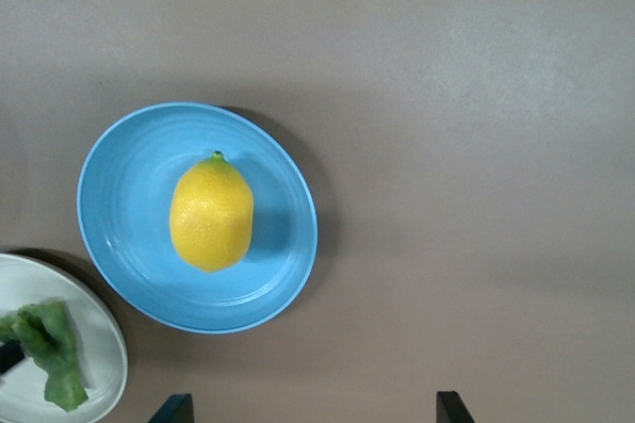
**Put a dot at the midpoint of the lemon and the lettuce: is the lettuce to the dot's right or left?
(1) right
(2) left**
2

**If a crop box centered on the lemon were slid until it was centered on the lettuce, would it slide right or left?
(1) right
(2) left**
2

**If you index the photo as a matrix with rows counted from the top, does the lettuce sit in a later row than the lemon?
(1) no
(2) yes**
2

